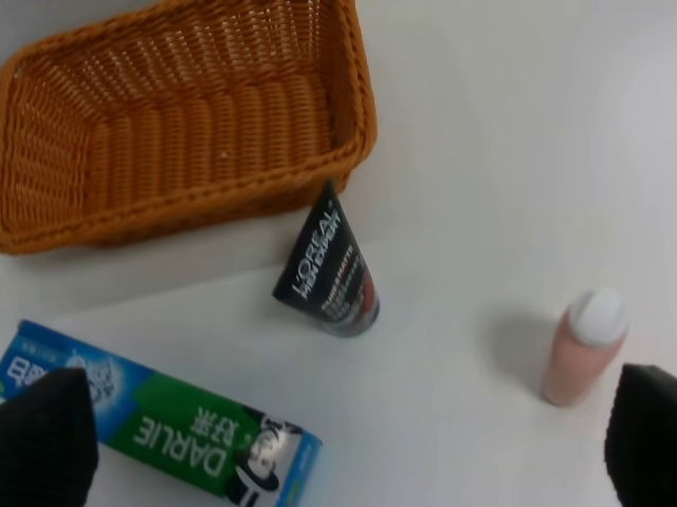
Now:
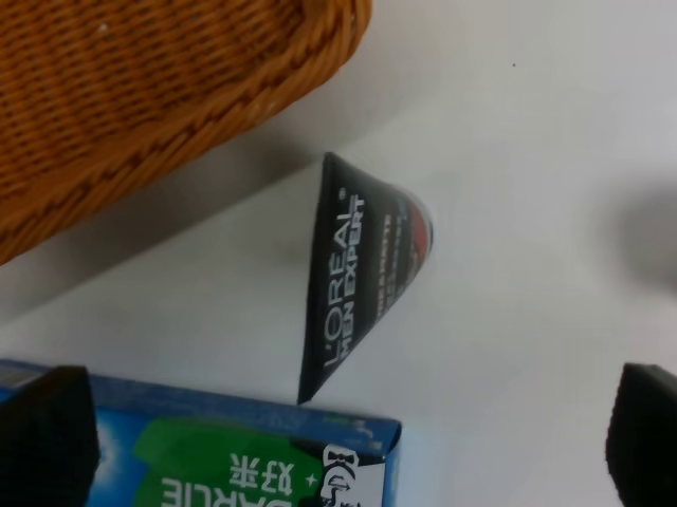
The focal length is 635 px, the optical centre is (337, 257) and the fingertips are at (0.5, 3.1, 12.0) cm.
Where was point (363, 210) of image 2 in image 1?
[338, 225]
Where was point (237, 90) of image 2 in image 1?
[291, 168]
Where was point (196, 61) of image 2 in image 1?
[268, 165]
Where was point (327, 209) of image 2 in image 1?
[320, 207]
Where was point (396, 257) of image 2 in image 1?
[349, 279]
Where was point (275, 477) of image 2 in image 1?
[223, 431]
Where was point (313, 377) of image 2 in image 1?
[284, 290]
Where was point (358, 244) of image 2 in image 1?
[330, 241]
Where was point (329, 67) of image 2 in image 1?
[342, 167]
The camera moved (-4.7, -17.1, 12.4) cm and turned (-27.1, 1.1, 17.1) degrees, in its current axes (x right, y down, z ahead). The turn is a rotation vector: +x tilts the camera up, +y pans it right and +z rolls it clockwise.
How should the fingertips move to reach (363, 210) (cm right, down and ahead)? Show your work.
Same point in image 1: (338, 225)
Lens distortion: small
With the camera's turn undone = (338, 225) rotated by (27.1, -1.1, -17.1) degrees = (264, -101)
Shift in y = -101 - 210 = -311 px
Pixels from centre = -101 - 257 = -358 px
Depth = (focal length * move down - pixels from centre * move ahead) / shift = (635 * (-17.1) - (-358) * 12.4) / (-311) = (-10858.5 - (-4439.2)) / (-311) = -6419.3 / (-311) = 20.6 cm
Right of the camera = (x - centre x) * depth / focal length = (363 - 337) * 20.6 / 635 = 0.8 cm
Down from the camera = (y - centre y) * depth / focal length = (210 - 257) * 20.6 / 635 = -1.5 cm
Offset = (right, down, depth) - fingertips = (0.8, -1.5, 20.6) - (0.5, 3.1, 12.0) = (0.3, -4.6, 8.6) cm
Between the fingers? no
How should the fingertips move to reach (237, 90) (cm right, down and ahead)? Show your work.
Same point in image 1: (291, 168)
Lens distortion: small
With the camera's turn undone = (291, 168) rotated by (27.1, -1.1, -17.1) degrees = (188, -158)
Shift in y = -158 - 90 = -248 px
Pixels from centre = -158 - 257 = -415 px
Depth = (focal length * move down - pixels from centre * move ahead) / shift = (635 * (-17.1) - (-415) * 12.4) / (-248) = (-10858.5 - (-5146)) / (-248) = -5712.5 / (-248) = 23.0 cm
Right of the camera = (x - centre x) * depth / focal length = (237 - 337) * 23.0 / 635 = -3.6 cm
Down from the camera = (y - centre y) * depth / focal length = (90 - 257) * 23.0 / 635 = -6.0 cm
Offset = (right, down, depth) - fingertips = (-3.6, -6.0, 23.0) - (0.5, 3.1, 12.0) = (-4.1, -9.1, 11.0) cm
Between the fingers? no
